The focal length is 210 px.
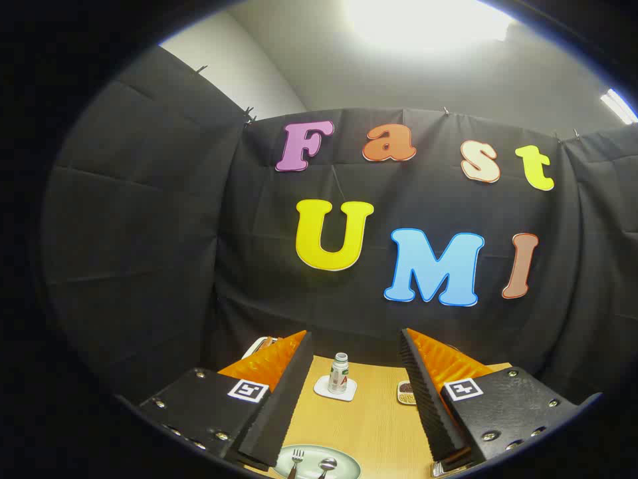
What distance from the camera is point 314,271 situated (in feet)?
2.517

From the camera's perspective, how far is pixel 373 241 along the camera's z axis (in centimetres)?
70.6

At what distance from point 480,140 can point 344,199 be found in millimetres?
650

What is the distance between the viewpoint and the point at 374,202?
0.714 m

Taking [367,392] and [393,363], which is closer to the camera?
[367,392]

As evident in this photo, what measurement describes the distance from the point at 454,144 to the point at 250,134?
3.136 feet

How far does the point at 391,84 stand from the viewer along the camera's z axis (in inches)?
45.31

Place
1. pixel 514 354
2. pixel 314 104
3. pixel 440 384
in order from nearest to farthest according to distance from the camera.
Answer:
pixel 440 384 < pixel 514 354 < pixel 314 104

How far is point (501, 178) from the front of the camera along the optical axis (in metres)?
0.565

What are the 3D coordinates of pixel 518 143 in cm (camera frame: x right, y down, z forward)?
(84.7, -51.8, 53.1)

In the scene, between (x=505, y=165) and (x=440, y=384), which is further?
(x=505, y=165)

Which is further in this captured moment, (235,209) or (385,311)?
(235,209)

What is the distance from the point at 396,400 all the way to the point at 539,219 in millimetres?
950

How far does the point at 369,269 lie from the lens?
2.321ft

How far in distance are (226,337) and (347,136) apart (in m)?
1.179

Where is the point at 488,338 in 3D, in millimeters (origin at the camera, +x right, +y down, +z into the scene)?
(632, 454, 541)

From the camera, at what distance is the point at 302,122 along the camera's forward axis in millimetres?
857

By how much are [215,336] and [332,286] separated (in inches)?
25.98

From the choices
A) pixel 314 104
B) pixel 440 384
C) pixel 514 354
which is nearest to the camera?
pixel 440 384

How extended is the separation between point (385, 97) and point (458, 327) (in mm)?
1839

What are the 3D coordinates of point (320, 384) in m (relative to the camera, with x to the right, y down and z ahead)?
(-0.025, 0.543, 0.550)

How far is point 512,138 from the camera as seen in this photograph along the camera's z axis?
1.777 feet

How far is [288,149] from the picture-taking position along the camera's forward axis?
0.855 meters
